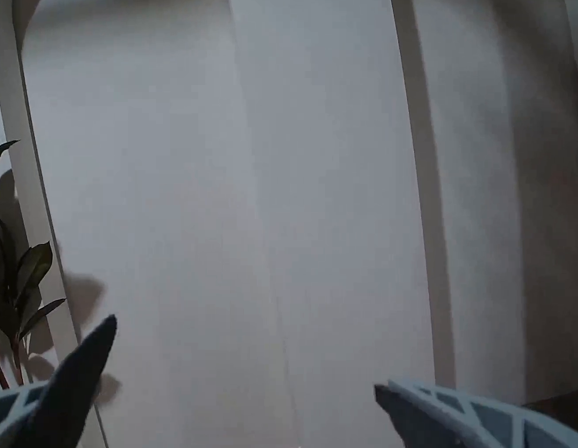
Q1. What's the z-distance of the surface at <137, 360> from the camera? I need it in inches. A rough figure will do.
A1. approx. 62 in

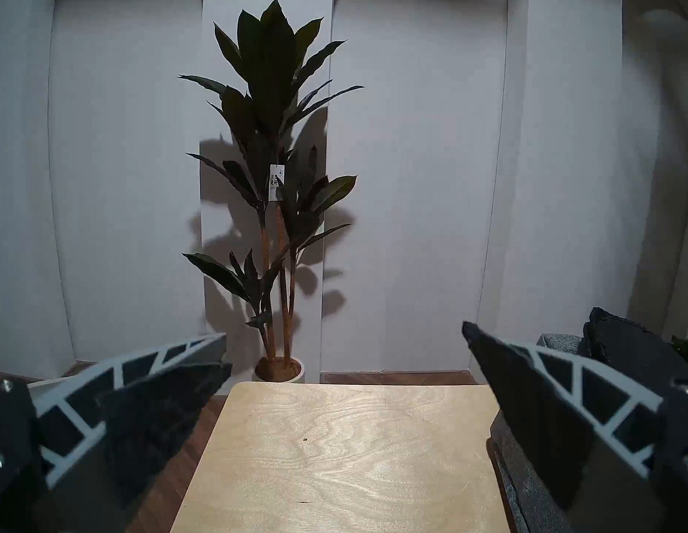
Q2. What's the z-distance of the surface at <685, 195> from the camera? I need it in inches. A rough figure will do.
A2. approx. 67 in

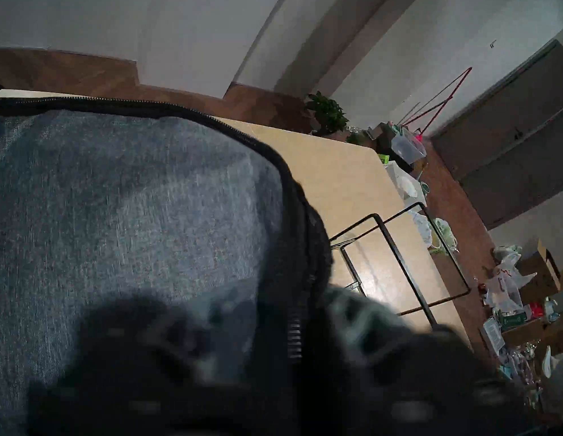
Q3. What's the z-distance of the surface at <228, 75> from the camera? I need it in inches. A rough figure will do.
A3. approx. 59 in

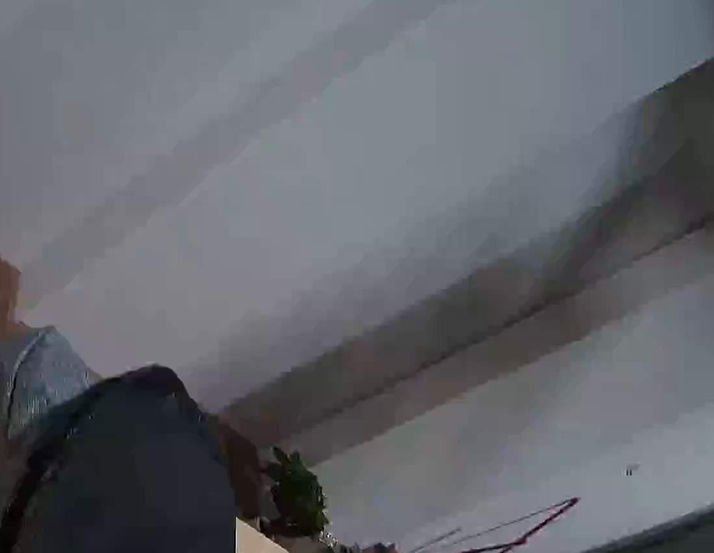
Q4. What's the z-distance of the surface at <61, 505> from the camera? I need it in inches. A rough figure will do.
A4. approx. 7 in

